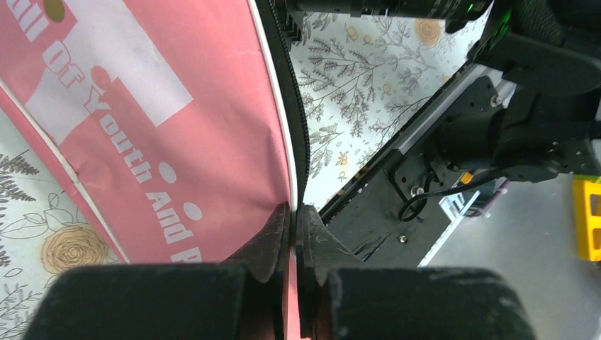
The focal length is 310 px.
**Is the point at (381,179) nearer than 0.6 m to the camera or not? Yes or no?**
Yes

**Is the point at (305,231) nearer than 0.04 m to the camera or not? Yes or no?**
No

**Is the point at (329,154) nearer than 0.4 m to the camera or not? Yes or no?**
Yes

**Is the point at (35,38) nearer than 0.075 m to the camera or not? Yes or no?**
No

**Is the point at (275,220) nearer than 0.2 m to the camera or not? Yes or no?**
Yes

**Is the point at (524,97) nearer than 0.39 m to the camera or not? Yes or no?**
Yes

